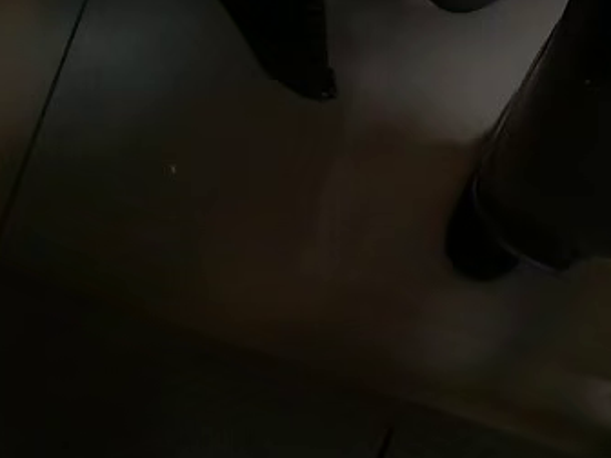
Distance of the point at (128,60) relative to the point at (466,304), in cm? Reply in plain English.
Measured point to point, the point at (466,304) and the point at (128,60) are 35.3 cm apart.
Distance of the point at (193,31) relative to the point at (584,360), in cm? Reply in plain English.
Measured point to point, the point at (584,360) and the point at (193,31) are 42.3 cm apart.
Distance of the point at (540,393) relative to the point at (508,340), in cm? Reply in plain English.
Measured point to point, the point at (508,340) and the point at (540,393) are 4.8 cm apart.
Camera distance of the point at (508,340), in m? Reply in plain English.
Measured from the camera, the point at (508,340) is 0.561 m away.
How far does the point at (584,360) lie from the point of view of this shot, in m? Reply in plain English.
From where the picture was taken, the point at (584,360) is about 0.551 m away.
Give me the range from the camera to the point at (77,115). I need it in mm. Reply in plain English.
Looking through the camera, the point at (77,115) is about 639 mm away.
